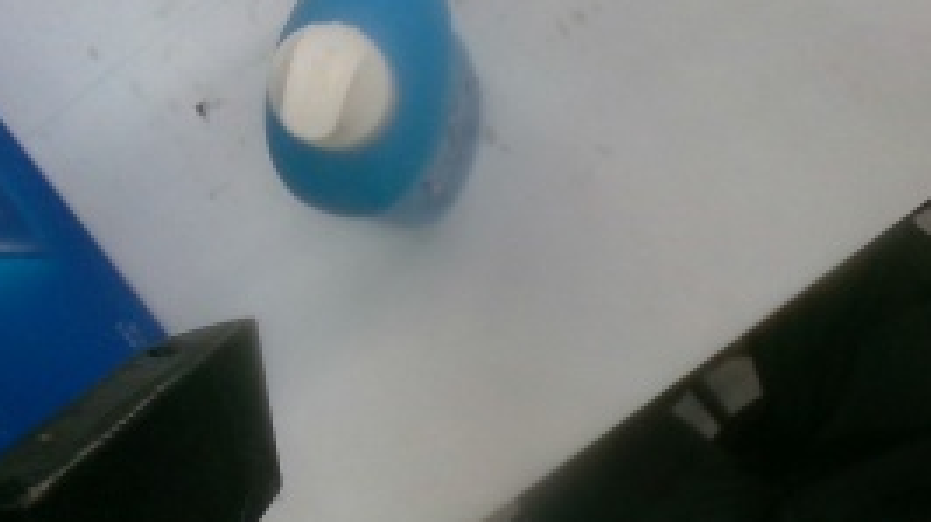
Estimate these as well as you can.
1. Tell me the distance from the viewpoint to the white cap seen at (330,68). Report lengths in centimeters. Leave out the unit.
19.8
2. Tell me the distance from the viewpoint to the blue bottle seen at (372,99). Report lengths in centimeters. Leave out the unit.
20.4
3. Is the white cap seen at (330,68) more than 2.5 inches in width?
no
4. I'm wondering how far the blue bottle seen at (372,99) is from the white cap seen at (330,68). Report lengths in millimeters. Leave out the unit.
13
